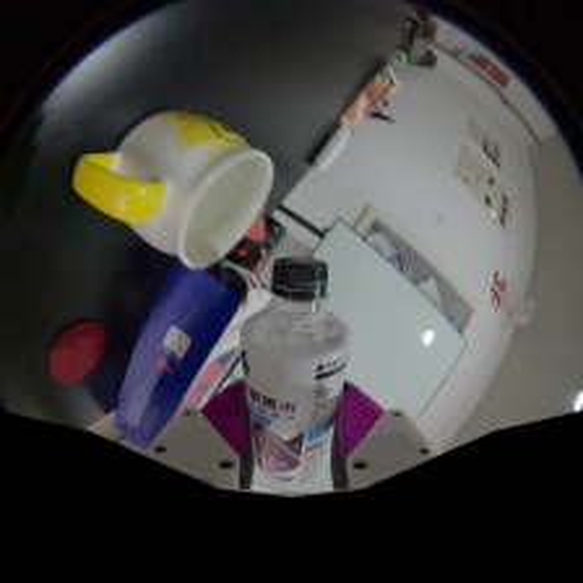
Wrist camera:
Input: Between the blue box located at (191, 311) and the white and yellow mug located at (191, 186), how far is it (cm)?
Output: approx. 21.4cm
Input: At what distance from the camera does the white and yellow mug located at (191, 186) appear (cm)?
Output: approx. 8.4cm
